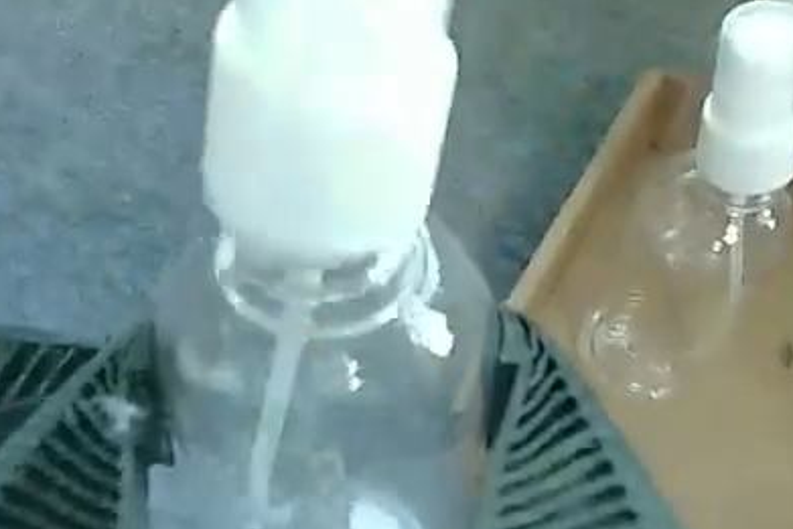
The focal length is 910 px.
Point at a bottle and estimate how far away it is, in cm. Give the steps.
Location: (708, 228)
Opposite edges: (647, 168), (790, 240)
Size in pixels = √((790 - 647)² + (240 - 168)²) = 160 px
Actual size ≈ 4.1 cm
Depth = focal length × actual size / size in pixels = 910 × 4.1 / 160 = 23.3 cm
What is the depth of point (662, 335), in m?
0.306
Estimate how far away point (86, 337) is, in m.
0.312
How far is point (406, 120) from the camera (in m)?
0.094
